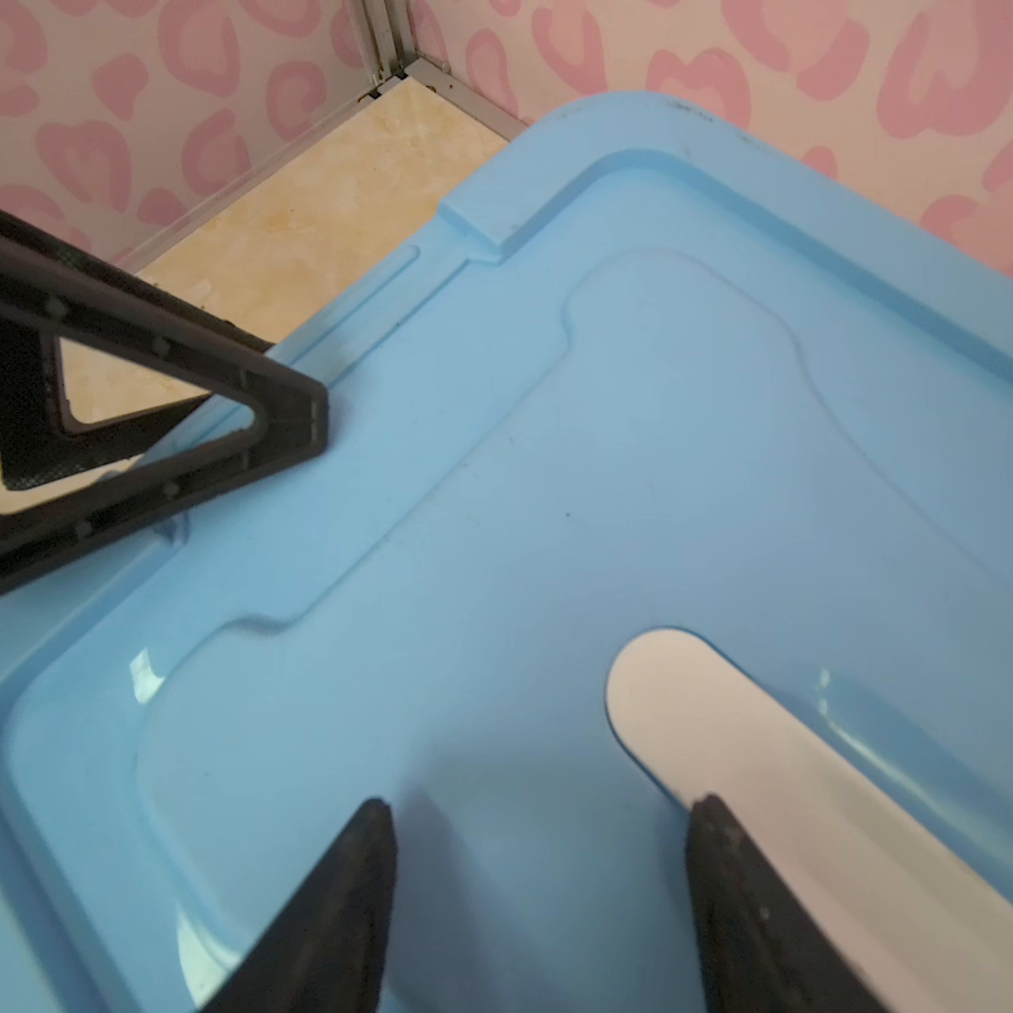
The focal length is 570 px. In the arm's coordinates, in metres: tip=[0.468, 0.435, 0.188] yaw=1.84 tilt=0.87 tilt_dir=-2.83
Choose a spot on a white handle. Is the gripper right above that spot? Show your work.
White handle: pixel (744, 744)
Spot straight below the gripper: (533, 831)
Error right in the picture ~ 0.037 m
Error up in the picture ~ 0.013 m
Picture right, in the arm's axes = (cos(yaw), sin(yaw)) = (cos(1.84), sin(1.84)) = (-0.266, 0.964)
Picture up, in the arm's axes = (-sin(yaw), cos(yaw)) = (-0.964, -0.266)
Move = error right * picture right + error up * picture up = 0.037 * (-0.266, 0.964) + 0.013 * (-0.964, -0.266) = (-0.022, 0.032) m
Target = tip + move = (0.468, 0.435) + (-0.022, 0.032) = (0.446, 0.467) m
Distance to move = sqrt((-0.022)**2 + 0.032**2) = 0.039 m
Lined up (within 0.02 m)? 0.039 >= 0.02, so no
